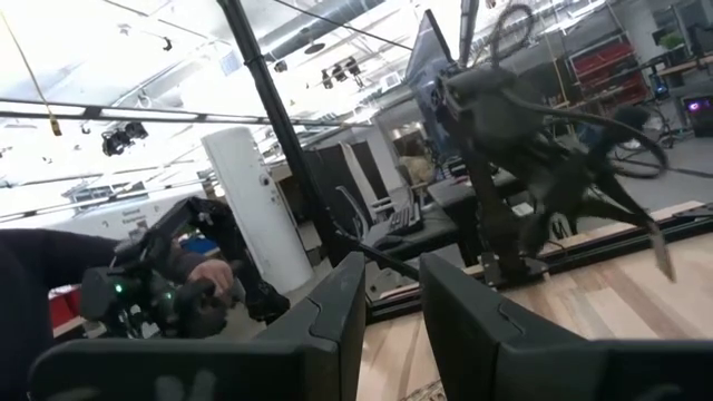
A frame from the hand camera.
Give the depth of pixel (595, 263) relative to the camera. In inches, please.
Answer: About 28.1 inches
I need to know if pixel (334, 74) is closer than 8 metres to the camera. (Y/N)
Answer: Y
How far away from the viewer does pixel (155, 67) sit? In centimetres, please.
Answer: About 385.6 centimetres
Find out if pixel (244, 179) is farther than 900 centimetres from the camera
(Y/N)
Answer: N
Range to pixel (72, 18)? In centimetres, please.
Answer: About 293.7 centimetres
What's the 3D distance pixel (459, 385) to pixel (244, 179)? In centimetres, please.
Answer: About 479.6 centimetres
